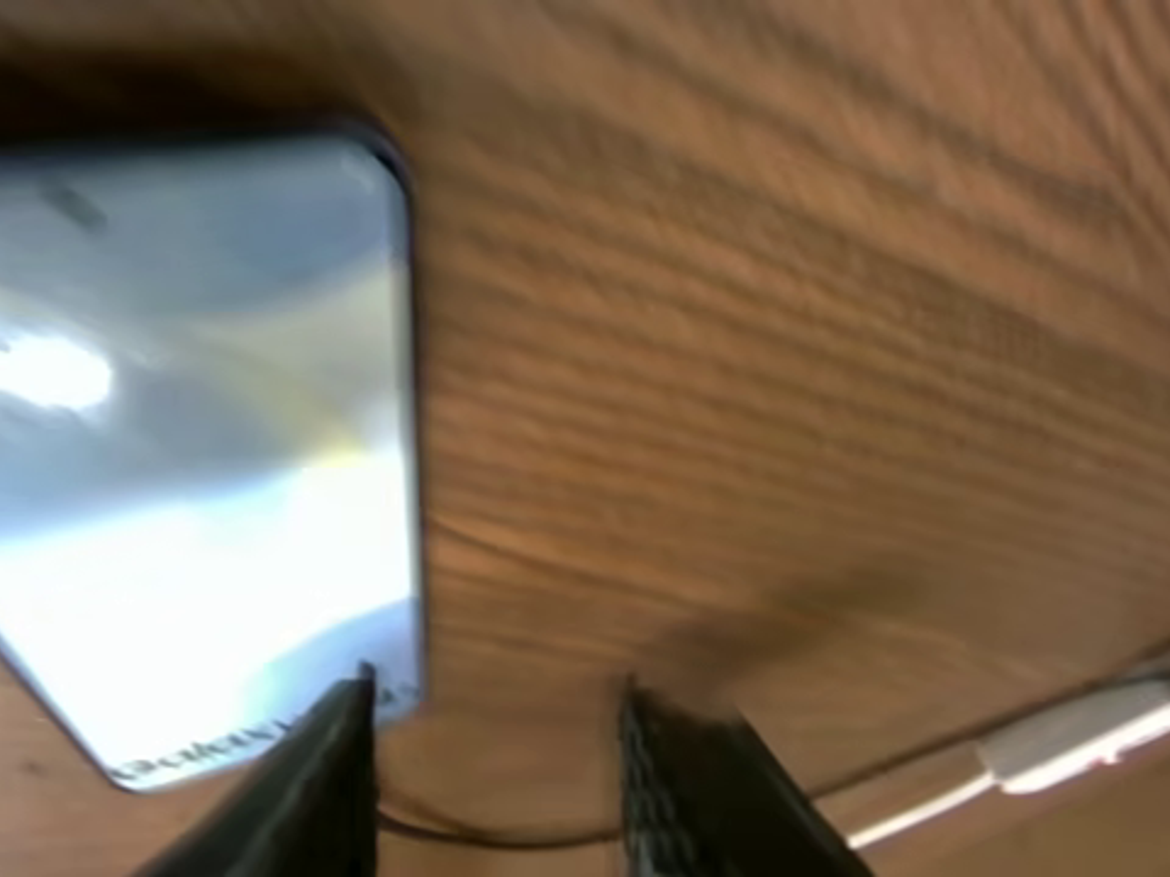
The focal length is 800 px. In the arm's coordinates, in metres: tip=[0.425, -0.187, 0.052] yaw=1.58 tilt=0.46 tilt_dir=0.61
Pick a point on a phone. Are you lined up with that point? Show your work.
Phone: at (71, 339)
Spot straight below the gripper: (413, 434)
Gap right in the picture ~ -0.040 m
Gap up in the picture ~ 0.031 m
Picture right, in the arm's axes = (cos(yaw), sin(yaw)) = (cos(1.58), sin(1.58)) = (-0.009, 1.000)
Picture up, in the arm's axes = (-sin(yaw), cos(yaw)) = (-1.000, -0.009)
Move = gap right * picture right + gap up * picture up = -0.040 * (-0.009, 1.000) + 0.031 * (-1.000, -0.009) = (-0.031, -0.040) m
Goal = tip + move = (0.425, -0.187) + (-0.031, -0.040) = (0.394, -0.227) m
Distance to move = sqrt((-0.031)**2 + (-0.040)**2) = 0.051 m
Lined up (within 0.02 m)? 0.051 >= 0.02, so no
